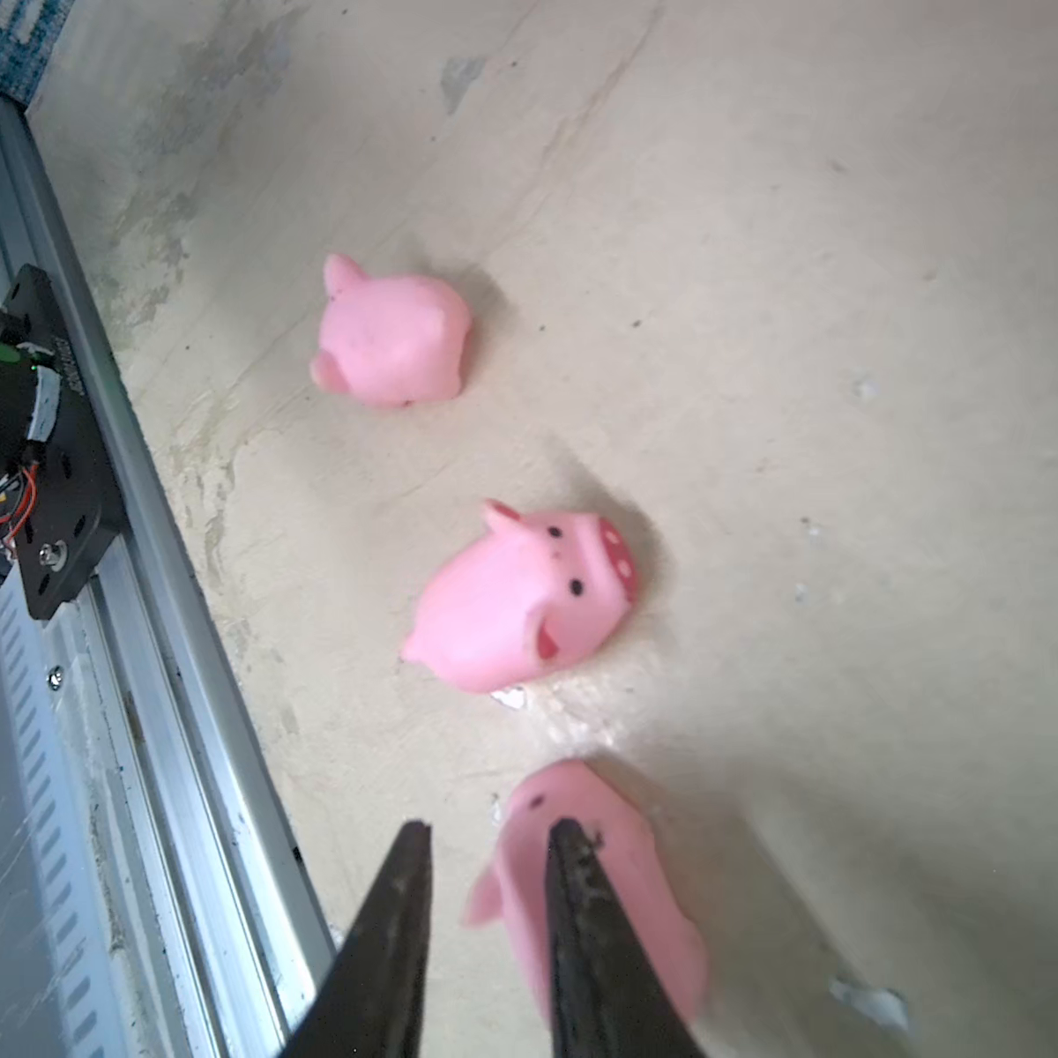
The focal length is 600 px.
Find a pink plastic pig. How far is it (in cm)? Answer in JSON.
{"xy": [519, 607], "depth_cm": 11.3}
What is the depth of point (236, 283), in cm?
23.1
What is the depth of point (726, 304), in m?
0.125
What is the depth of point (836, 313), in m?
0.113
